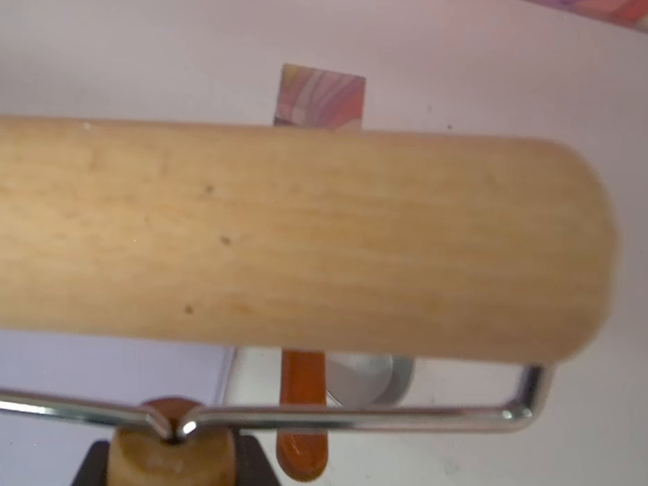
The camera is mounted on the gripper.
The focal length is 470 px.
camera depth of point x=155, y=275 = 65 millimeters
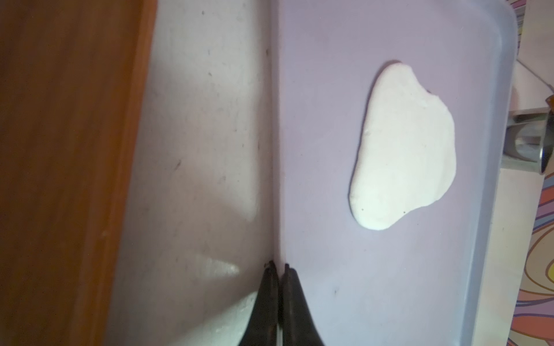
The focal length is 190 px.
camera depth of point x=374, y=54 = 109 millimeters
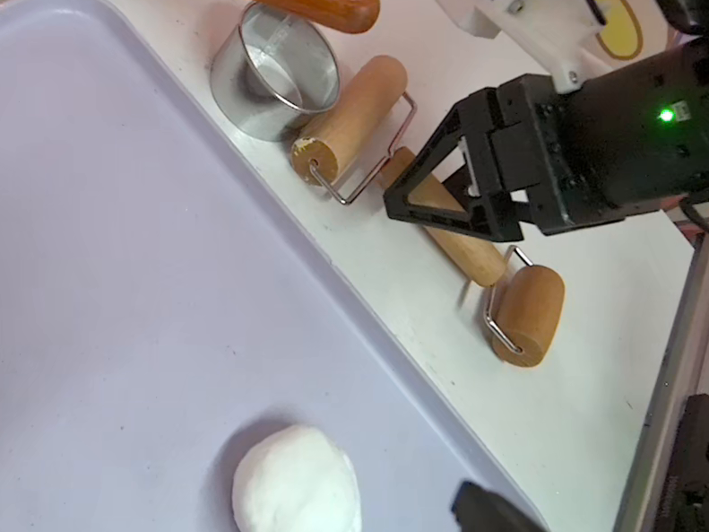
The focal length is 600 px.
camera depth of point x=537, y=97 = 312 millimeters
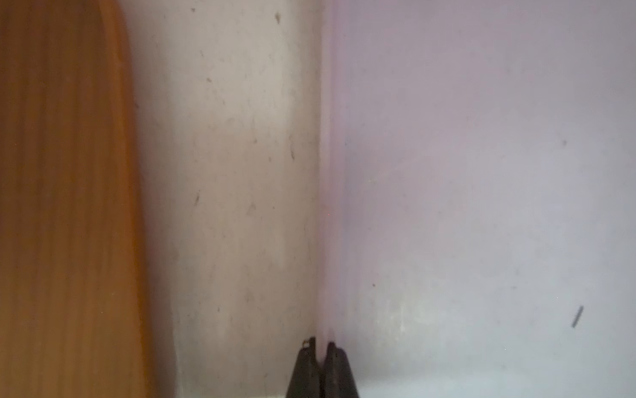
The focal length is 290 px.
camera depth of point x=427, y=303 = 99 millimeters
